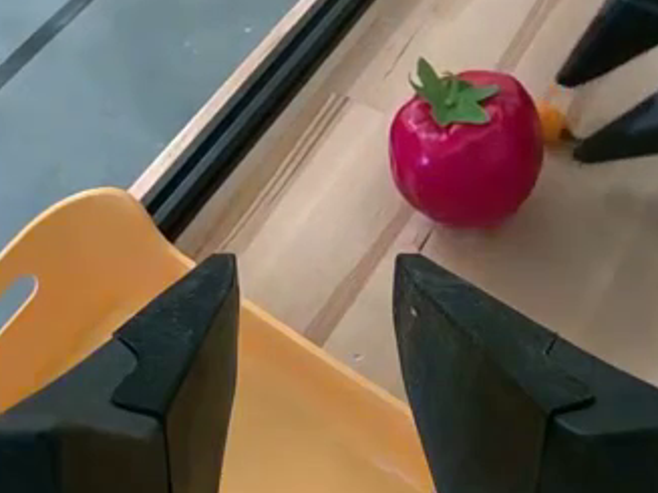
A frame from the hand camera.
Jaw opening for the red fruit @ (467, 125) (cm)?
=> roughly 6.2 cm
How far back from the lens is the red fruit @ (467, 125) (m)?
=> I'd estimate 0.262 m.
